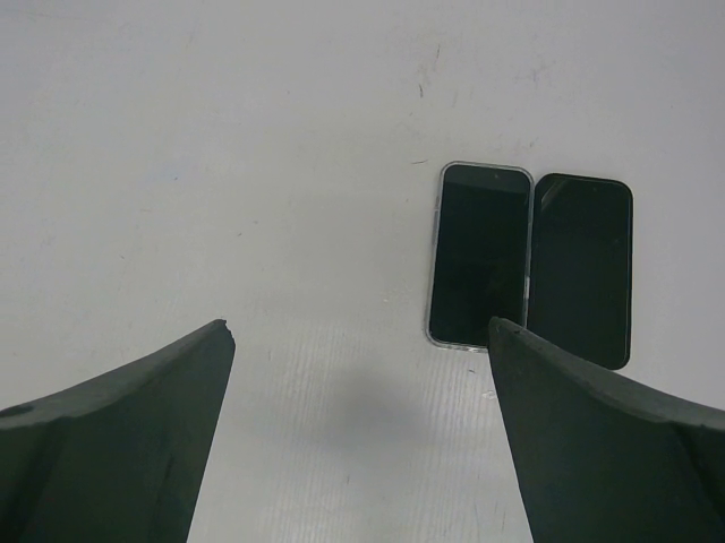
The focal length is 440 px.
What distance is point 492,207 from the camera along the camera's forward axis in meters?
0.35

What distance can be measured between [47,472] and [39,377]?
35.0 centimetres

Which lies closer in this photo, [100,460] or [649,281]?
[100,460]

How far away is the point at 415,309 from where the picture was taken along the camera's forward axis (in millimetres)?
342

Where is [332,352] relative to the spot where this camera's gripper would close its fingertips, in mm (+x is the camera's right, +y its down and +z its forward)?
(-23, 39, 188)

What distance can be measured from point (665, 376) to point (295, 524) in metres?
0.29

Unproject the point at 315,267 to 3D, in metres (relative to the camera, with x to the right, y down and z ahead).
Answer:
(-0.039, -0.008, 0.353)

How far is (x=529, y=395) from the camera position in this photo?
112 millimetres

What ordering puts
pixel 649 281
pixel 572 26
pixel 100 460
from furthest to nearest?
pixel 572 26 > pixel 649 281 > pixel 100 460

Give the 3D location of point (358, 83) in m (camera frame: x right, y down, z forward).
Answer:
(-0.005, -0.172, 0.389)

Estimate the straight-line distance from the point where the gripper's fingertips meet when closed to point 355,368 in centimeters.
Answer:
19.2

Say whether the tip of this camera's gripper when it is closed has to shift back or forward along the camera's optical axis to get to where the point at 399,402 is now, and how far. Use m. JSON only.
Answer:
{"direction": "forward", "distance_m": 0.178}

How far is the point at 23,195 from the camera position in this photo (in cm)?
37.6

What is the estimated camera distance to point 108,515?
79 millimetres

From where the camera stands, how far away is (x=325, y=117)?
15.04 inches

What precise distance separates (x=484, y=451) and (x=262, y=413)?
0.542 ft

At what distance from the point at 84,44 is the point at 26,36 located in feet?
0.19

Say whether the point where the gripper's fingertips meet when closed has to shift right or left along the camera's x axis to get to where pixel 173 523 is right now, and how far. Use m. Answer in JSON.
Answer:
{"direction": "left", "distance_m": 0.044}

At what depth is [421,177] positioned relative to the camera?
0.37 metres

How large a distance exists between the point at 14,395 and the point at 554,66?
52.1 cm

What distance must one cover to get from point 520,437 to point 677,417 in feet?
0.18

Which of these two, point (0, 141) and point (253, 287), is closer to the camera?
point (253, 287)

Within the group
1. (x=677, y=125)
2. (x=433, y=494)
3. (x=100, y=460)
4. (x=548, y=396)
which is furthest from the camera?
(x=677, y=125)

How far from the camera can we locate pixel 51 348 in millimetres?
345

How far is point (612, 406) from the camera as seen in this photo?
3.00 inches

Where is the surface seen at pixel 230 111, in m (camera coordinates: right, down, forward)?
(-0.117, -0.146, 0.387)

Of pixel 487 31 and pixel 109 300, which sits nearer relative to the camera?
pixel 109 300
